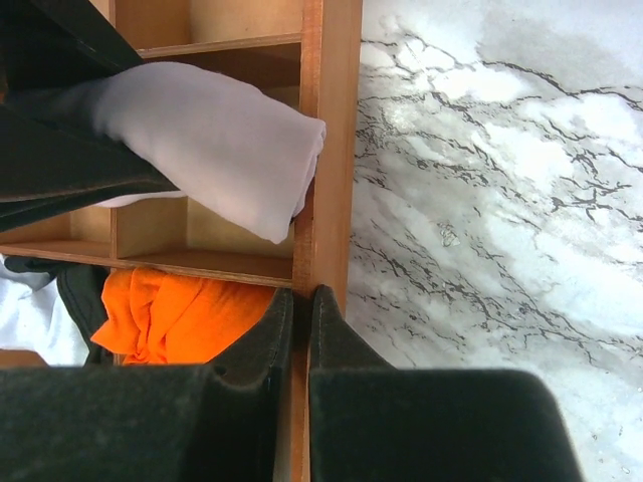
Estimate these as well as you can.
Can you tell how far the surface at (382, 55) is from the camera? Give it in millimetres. 169 millimetres.
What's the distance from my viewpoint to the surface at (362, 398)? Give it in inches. 1.3 inches.
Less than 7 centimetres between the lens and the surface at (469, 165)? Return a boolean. False
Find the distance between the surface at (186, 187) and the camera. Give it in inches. 4.5 inches.
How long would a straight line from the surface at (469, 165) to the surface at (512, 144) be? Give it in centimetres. 1.8 centimetres.
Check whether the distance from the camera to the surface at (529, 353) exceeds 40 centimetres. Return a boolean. False
